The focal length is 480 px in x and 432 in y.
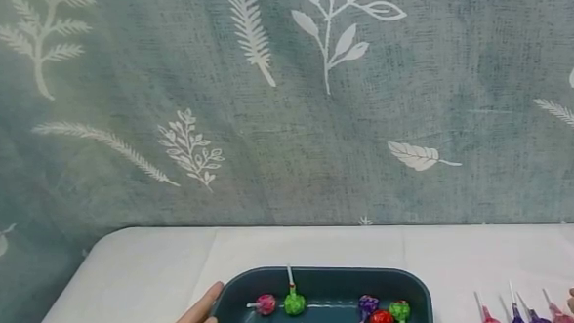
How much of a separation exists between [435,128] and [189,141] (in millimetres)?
322

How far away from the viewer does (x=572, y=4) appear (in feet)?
1.448

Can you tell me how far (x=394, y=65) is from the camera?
53.8 centimetres

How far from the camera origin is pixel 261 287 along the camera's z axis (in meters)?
0.620

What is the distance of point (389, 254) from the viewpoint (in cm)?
67.5

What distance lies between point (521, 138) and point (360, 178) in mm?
228

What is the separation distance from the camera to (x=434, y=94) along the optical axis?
0.564 m

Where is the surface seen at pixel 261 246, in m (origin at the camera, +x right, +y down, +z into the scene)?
(-0.035, 0.137, 0.730)

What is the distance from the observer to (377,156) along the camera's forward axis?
631 millimetres

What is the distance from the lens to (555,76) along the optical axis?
50.3 centimetres

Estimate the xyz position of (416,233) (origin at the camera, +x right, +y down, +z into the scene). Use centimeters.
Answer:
(19.2, 12.0, 70.4)

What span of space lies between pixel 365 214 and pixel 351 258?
0.292 feet

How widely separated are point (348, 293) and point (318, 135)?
8.91 inches

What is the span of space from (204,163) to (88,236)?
0.756 ft

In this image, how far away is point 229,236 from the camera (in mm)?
759

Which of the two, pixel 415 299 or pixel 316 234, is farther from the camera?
pixel 316 234

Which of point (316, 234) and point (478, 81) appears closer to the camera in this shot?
point (478, 81)

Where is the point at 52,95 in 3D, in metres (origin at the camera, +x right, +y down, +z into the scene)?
(-0.270, -0.088, 0.645)

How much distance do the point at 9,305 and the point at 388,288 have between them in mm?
457

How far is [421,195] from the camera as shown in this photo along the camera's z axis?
2.183 ft
